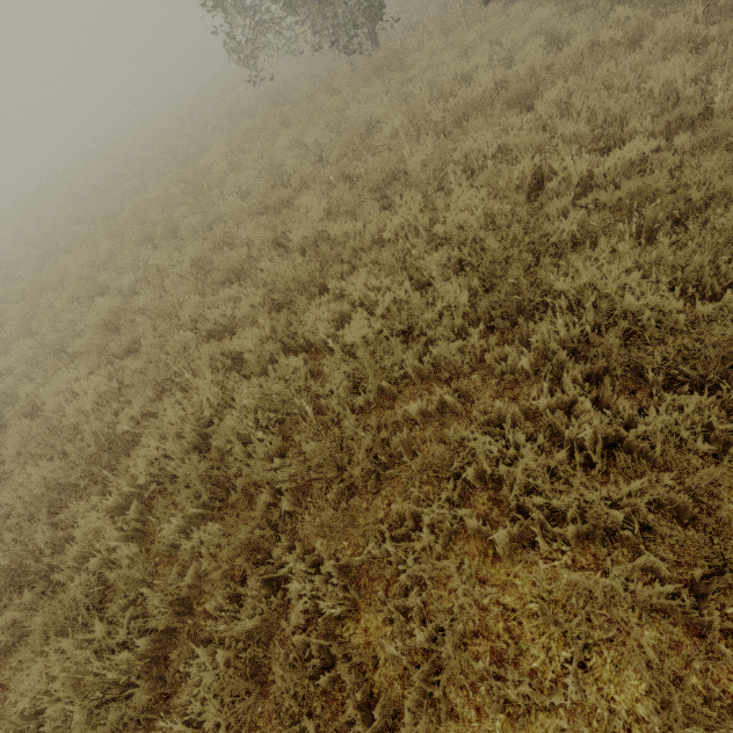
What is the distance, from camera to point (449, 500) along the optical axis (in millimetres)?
3186

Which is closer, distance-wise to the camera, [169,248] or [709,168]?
[709,168]

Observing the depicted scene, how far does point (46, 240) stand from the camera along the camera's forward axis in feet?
45.0

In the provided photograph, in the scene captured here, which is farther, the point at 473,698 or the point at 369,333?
the point at 369,333

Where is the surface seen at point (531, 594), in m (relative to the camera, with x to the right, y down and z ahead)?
(1.15, 1.59, 2.58)

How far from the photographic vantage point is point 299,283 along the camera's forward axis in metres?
5.38

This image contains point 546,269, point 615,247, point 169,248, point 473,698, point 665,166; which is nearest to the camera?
point 473,698

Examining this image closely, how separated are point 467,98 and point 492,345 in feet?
18.7

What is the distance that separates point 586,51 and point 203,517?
9.39m

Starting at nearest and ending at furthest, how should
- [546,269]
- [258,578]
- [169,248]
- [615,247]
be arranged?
[258,578], [615,247], [546,269], [169,248]

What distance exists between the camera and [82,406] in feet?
18.8

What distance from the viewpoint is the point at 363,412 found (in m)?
4.12

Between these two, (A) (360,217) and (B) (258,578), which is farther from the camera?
(A) (360,217)

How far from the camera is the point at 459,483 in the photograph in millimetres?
3036

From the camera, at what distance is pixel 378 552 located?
292 centimetres

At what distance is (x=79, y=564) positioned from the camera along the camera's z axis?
13.1 feet

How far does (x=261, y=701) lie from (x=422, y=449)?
2302mm

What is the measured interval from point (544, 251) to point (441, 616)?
3.96 m

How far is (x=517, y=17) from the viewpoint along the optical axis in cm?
873

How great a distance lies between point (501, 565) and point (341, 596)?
1219mm

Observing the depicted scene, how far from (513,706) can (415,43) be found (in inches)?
597

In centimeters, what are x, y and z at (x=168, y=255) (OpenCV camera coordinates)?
(-440, -246, 828)
